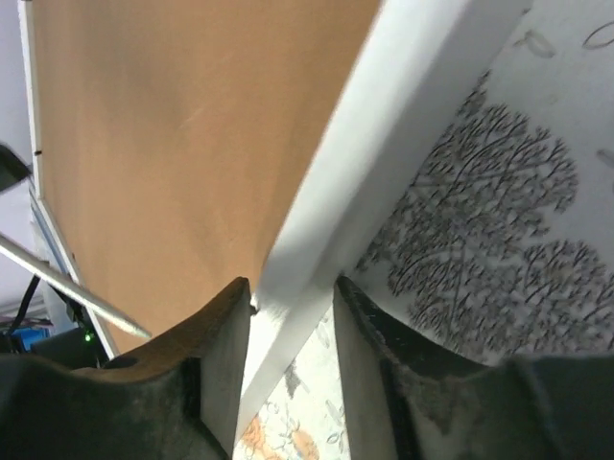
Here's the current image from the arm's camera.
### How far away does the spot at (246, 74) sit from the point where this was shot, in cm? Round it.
Approximately 15 centimeters.

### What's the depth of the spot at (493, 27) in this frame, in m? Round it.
The camera is 0.10 meters from the spot at (493, 27).

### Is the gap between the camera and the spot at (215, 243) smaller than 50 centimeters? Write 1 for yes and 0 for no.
1

